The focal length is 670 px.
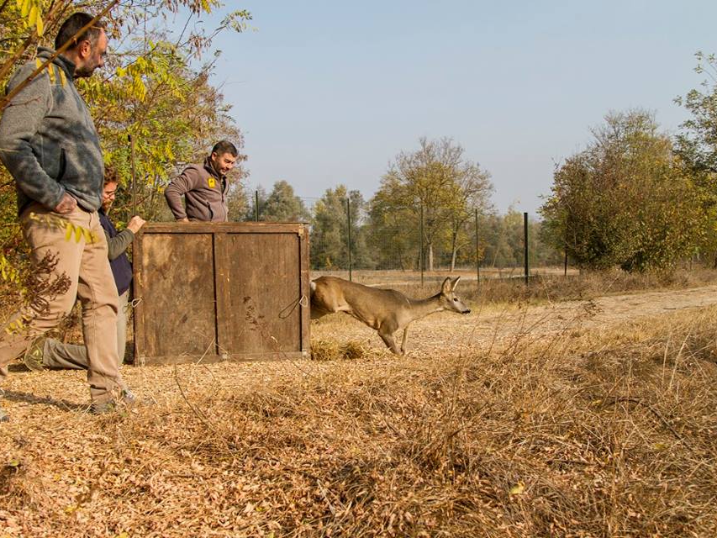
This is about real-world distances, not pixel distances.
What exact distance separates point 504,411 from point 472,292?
13264mm

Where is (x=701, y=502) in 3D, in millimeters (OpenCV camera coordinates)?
(1613, 1098, 3192)

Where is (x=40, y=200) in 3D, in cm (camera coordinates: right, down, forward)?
(-181, -39, 380)

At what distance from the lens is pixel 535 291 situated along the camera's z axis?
16.3 meters

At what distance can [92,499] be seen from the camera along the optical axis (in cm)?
310

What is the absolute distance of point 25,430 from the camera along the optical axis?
12.7ft

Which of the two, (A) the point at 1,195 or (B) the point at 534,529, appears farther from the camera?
(A) the point at 1,195

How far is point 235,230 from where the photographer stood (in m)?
6.84

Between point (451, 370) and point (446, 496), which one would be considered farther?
point (451, 370)

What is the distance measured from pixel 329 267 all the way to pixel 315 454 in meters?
21.1

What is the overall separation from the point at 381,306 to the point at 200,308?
2818 mm

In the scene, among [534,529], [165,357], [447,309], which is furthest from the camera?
[447,309]

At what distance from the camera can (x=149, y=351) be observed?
661cm

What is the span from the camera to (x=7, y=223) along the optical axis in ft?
21.9

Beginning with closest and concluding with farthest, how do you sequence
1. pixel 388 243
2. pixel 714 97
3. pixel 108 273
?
1. pixel 108 273
2. pixel 714 97
3. pixel 388 243

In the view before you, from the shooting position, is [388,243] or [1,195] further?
[388,243]

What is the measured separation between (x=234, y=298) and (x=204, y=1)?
3840mm

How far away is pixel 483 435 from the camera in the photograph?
364cm

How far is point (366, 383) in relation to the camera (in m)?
4.72

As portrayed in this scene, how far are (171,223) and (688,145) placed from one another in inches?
1234

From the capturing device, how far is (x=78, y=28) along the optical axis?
388 cm

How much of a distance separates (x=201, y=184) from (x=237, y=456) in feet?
14.1

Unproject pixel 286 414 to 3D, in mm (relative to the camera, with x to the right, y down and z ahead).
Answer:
(-451, 904, 4180)
